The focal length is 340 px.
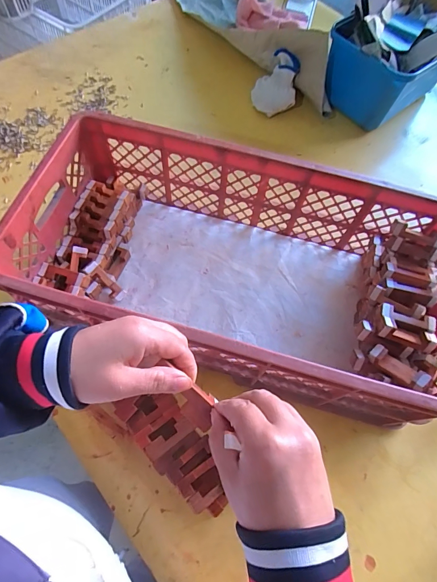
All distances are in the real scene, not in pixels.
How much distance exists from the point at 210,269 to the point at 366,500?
0.439m

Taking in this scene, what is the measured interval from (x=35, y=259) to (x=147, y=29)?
0.785m

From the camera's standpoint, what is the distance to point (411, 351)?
0.489 meters

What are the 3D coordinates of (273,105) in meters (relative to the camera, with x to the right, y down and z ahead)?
(0.130, -0.438, 0.815)

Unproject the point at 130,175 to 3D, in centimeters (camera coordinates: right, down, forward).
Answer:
(-16.6, -21.9, 64.8)

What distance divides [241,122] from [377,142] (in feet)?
1.055

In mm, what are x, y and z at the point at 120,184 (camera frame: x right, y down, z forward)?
(-193, -209, 671)

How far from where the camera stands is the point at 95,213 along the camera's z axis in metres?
0.601

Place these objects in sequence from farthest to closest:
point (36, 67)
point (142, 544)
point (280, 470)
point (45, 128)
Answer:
point (36, 67) → point (45, 128) → point (142, 544) → point (280, 470)

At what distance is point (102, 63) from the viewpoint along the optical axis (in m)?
0.878

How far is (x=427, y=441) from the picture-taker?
53.4 cm

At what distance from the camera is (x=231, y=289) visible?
616 millimetres

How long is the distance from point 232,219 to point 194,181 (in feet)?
0.350

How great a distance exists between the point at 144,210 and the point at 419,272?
0.505 meters

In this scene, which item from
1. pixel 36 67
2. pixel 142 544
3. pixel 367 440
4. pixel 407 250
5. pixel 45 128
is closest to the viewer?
pixel 142 544

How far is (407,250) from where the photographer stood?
58.5 cm

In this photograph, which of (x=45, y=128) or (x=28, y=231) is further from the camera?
(x=45, y=128)

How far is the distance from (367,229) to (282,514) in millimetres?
529

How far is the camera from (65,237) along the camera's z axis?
592mm

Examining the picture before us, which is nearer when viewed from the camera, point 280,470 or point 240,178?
point 280,470

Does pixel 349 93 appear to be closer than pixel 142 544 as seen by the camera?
No

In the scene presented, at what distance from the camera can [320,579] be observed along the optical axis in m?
0.180

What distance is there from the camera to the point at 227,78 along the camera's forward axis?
860 millimetres
